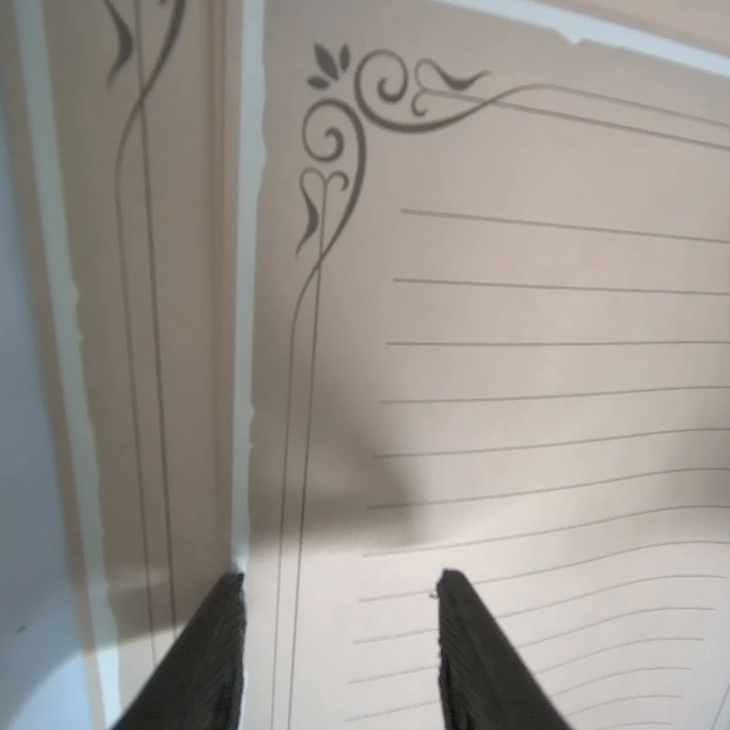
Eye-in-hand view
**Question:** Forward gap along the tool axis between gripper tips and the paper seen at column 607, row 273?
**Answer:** 0.032 metres.

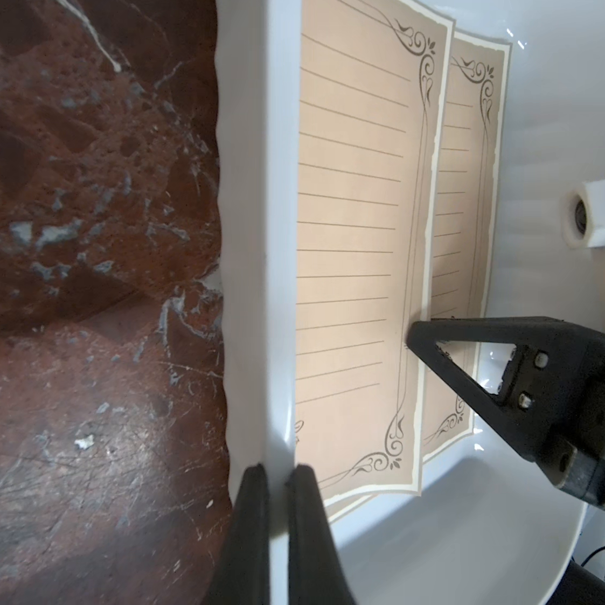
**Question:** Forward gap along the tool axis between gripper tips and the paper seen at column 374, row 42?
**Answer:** 0.136 metres.

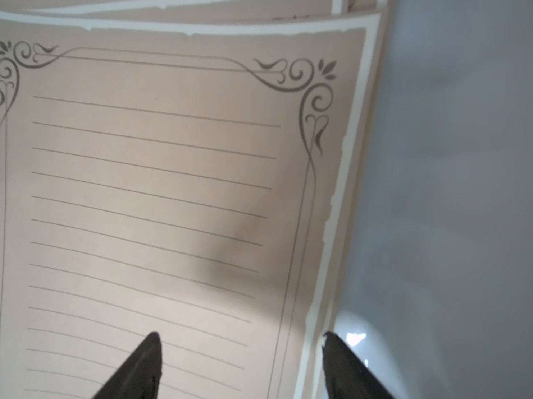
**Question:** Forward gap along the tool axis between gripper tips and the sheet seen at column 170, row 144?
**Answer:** 0.048 metres.

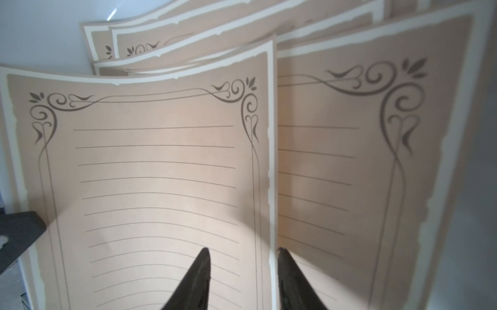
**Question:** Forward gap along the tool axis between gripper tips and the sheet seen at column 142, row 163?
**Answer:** 0.052 metres.

